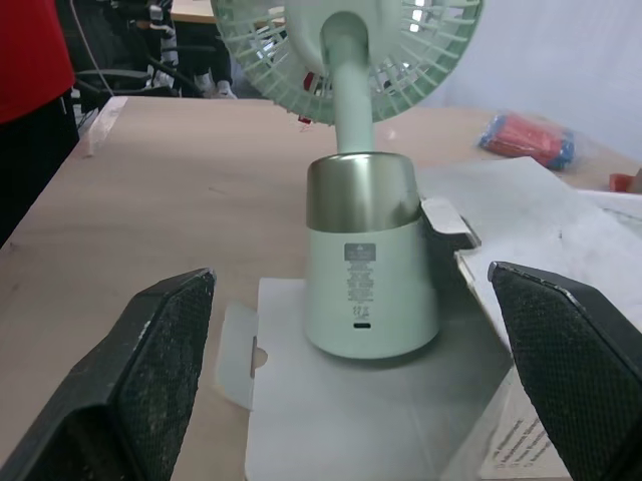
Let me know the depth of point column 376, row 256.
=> 0.195 meters.
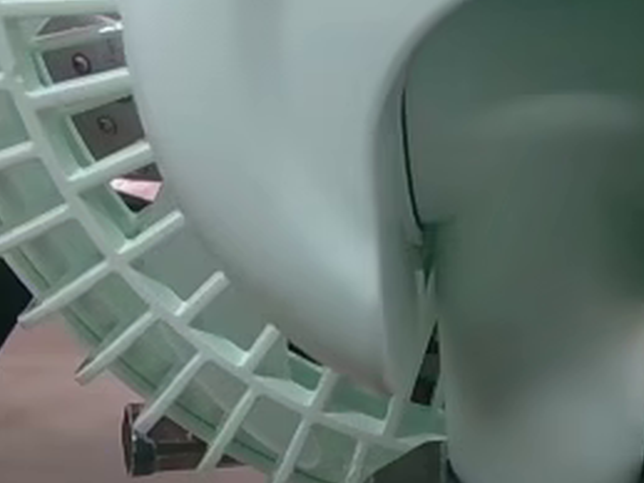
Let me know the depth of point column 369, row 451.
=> 0.104 meters.
